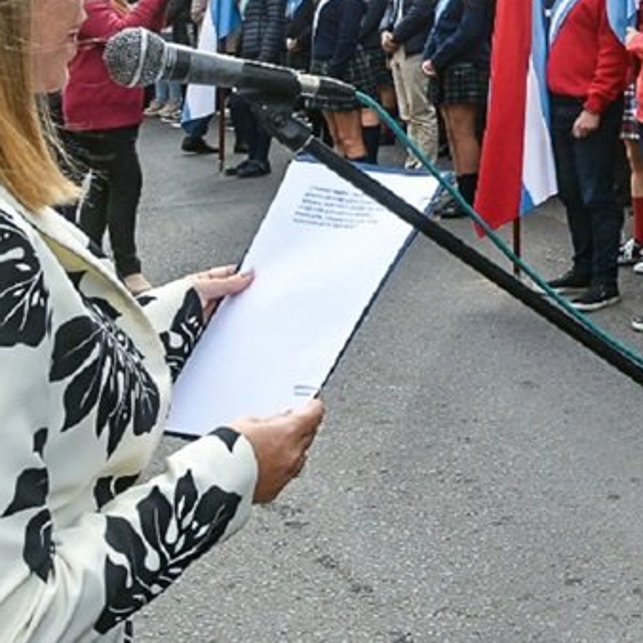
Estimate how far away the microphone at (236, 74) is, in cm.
187.8
